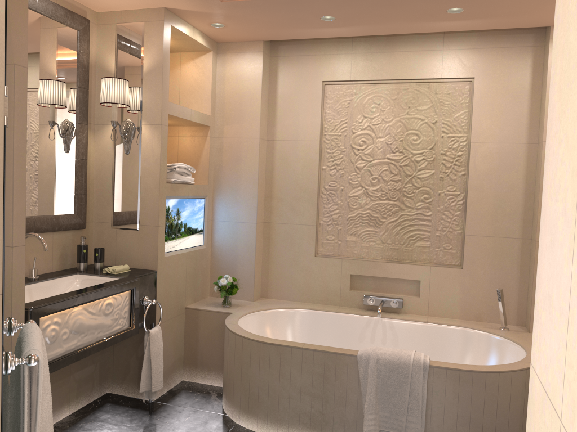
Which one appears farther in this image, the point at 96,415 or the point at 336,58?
the point at 336,58

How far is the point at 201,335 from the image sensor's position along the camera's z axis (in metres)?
3.53

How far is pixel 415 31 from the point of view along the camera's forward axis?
3.35m

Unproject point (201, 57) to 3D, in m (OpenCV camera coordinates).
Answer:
(-0.66, -1.20, 3.77)

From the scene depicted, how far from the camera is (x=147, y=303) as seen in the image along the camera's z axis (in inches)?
120

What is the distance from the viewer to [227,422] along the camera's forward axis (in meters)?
2.97

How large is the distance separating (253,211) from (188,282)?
71 cm

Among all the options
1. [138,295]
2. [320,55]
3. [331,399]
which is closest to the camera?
[331,399]

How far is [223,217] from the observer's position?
386 cm

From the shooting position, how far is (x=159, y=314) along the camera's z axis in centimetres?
323

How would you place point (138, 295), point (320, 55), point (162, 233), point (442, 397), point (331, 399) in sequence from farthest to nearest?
point (320, 55)
point (162, 233)
point (138, 295)
point (331, 399)
point (442, 397)

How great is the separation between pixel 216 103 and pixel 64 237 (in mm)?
1504

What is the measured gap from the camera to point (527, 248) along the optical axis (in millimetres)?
3367

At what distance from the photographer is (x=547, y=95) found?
124 inches

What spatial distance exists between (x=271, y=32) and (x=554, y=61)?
3047 mm

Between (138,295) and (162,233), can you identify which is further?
(162,233)

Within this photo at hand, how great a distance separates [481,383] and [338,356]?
0.73m

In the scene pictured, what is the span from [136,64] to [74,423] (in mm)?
2190

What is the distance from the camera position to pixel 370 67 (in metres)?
3.63

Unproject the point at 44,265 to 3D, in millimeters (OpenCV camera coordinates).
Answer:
(-1425, 288, 2922)

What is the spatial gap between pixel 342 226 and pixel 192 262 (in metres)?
1.14

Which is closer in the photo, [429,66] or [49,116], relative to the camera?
[49,116]

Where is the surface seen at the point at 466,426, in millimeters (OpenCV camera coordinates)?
(899, 1067, 2526)
